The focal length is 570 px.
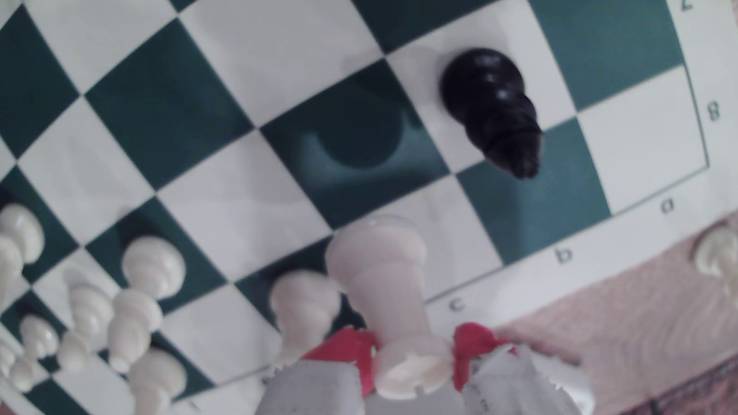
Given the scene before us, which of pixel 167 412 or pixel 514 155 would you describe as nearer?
pixel 514 155

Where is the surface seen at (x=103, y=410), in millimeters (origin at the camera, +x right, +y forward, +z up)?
(-118, 207, -87)

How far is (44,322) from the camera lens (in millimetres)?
175

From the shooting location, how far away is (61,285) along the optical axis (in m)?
0.167

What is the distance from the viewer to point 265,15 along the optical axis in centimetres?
12.4

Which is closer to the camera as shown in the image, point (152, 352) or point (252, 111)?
point (252, 111)

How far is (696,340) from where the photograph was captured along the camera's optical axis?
19.4cm

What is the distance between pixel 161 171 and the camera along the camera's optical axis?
14.6 centimetres

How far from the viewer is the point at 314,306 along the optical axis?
0.519ft

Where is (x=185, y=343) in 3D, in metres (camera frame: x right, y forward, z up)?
(-0.064, 0.182, -0.046)

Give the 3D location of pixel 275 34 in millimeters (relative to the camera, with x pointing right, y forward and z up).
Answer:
(-22, 127, 41)

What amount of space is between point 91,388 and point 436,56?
185mm

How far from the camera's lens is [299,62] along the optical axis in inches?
5.16

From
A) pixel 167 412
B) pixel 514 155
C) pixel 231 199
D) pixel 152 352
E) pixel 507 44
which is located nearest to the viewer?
pixel 514 155

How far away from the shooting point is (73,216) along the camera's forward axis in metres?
0.152

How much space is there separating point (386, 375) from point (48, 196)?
11.8 centimetres

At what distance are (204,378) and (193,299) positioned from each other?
0.130 feet

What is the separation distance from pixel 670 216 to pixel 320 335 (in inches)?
4.44

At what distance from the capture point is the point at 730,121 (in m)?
0.138

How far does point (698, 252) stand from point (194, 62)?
0.165 metres

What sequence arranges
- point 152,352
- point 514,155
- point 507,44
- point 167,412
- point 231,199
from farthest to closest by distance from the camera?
point 167,412 → point 152,352 → point 231,199 → point 507,44 → point 514,155

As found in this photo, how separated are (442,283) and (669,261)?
0.259ft

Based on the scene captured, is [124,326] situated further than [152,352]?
No
